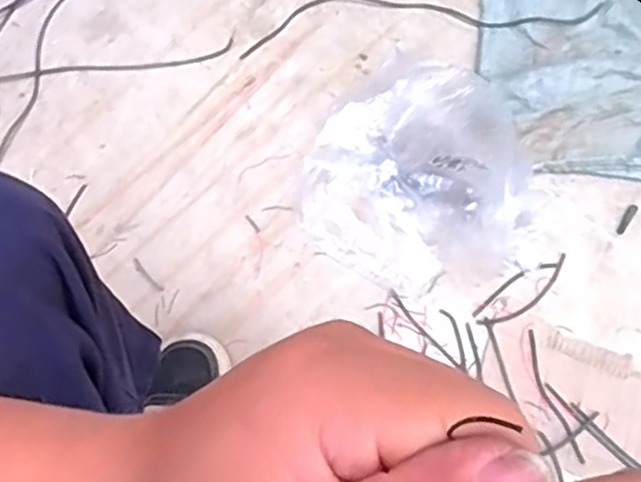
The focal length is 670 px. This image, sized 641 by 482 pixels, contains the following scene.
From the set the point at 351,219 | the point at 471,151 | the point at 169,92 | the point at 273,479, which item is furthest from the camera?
the point at 169,92

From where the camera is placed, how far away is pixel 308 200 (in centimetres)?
78.3

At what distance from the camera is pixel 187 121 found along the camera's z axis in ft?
2.78

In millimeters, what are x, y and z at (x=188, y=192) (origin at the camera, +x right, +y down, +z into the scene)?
(-160, -58, 818)

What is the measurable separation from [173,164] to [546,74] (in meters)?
0.46

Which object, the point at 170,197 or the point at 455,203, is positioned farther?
the point at 170,197

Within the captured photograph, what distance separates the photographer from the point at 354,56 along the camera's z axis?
0.87m

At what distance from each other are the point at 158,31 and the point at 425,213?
1.413 ft

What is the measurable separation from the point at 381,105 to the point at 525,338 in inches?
11.77

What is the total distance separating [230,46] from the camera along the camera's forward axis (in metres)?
0.88

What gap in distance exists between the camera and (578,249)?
2.536 feet

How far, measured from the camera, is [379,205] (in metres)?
0.78

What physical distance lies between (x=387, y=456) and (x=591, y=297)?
2.262 feet

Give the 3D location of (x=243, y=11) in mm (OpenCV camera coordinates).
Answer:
(-101, -301, 889)

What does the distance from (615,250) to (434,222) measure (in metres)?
0.21

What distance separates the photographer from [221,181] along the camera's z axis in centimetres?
81.9

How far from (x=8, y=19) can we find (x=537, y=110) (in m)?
0.69

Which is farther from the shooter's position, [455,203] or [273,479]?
[455,203]

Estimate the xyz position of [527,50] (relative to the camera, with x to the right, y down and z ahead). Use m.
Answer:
(0.263, -0.242, 0.861)

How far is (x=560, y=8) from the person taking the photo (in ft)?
2.88

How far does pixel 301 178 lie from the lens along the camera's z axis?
78.4cm

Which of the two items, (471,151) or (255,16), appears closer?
(471,151)

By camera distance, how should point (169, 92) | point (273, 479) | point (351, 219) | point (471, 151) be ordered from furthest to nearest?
point (169, 92) > point (351, 219) > point (471, 151) > point (273, 479)
